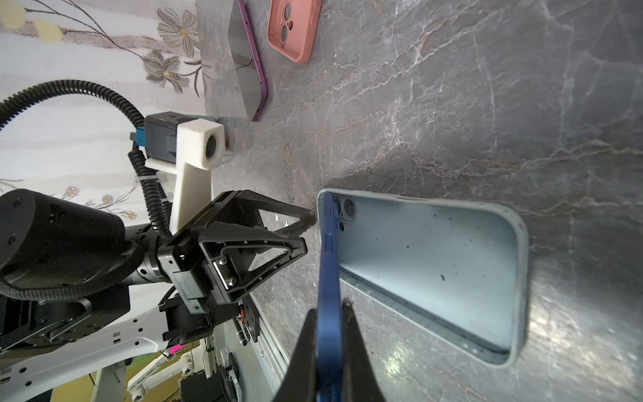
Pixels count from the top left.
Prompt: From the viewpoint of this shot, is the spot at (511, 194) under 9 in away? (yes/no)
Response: yes

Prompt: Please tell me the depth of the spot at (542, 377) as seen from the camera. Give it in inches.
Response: 4.0 in

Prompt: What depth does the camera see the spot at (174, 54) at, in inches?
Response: 23.6 in

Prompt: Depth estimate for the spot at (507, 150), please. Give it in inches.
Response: 4.0 in

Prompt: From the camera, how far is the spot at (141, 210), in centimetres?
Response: 63.9 cm

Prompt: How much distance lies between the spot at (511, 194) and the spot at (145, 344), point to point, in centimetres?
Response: 53.7 cm

